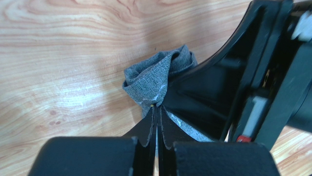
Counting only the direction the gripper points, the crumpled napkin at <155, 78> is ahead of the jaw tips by 1.4 centimetres.
